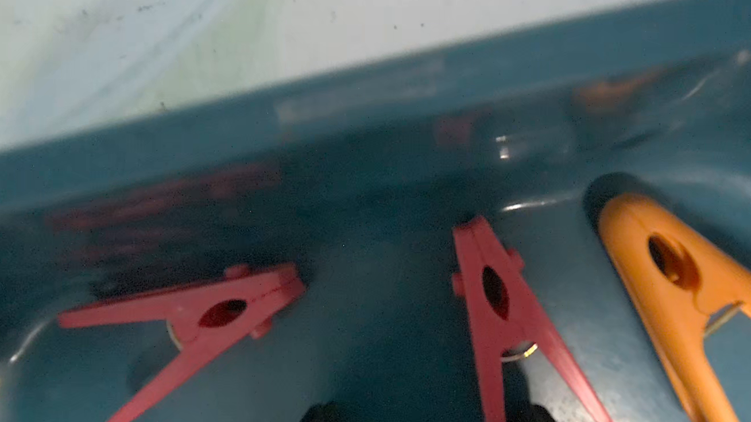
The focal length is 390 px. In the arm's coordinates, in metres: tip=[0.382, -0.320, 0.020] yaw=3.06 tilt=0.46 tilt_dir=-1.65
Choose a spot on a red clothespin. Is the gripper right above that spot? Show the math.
Red clothespin: pixel (509, 320)
Going straight down, the gripper lands at: (427, 408)
Error right in the picture ≈ 0.019 m
Error up in the picture ≈ 0.022 m
Picture right, in the arm's axes = (cos(yaw), sin(yaw)) = (cos(3.06), sin(3.06)) = (-0.997, 0.082)
Picture up, in the arm's axes = (-sin(yaw), cos(yaw)) = (-0.082, -0.997)
Move = error right · picture right + error up · picture up = 0.019 · (-0.997, 0.082) + 0.022 · (-0.082, -0.997) = (-0.021, -0.020) m
Target = tip + move = (0.382, -0.320) + (-0.021, -0.020) = (0.361, -0.340) m
Distance to move = √((-0.021)² + (-0.020)²) = 0.029 m
Lined up (within 0.02 m)? 0.029 ≥ 0.02, so no
